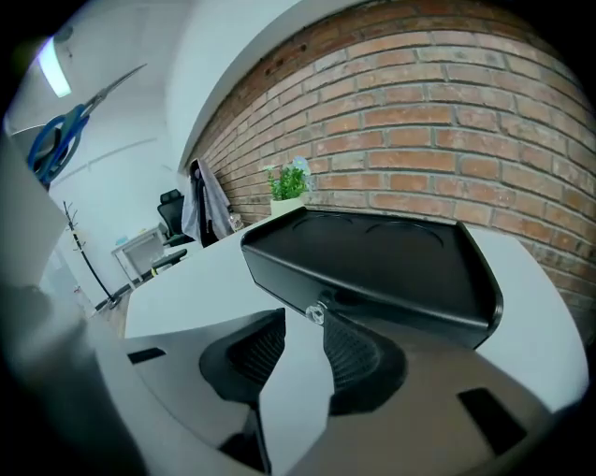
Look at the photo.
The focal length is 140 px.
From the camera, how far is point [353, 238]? approximately 14.2 centimetres
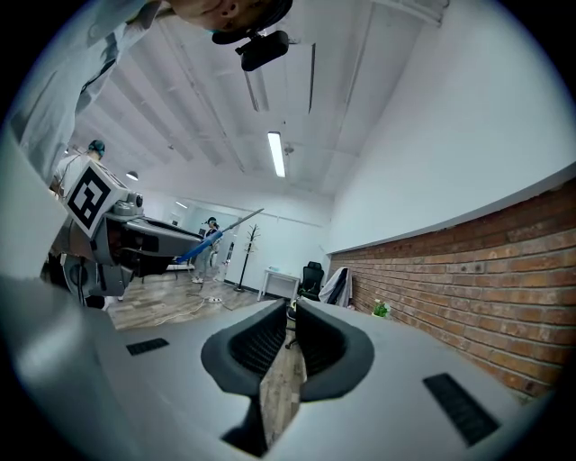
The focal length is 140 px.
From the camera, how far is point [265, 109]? approximately 154.8 centimetres
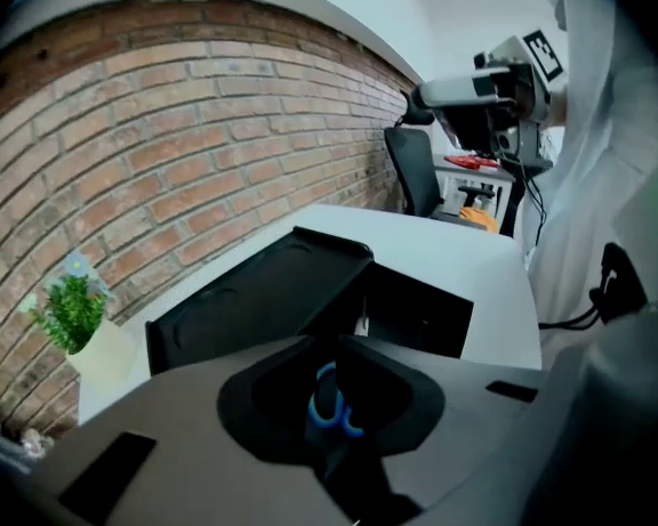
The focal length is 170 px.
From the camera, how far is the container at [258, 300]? approximately 17.3 centimetres
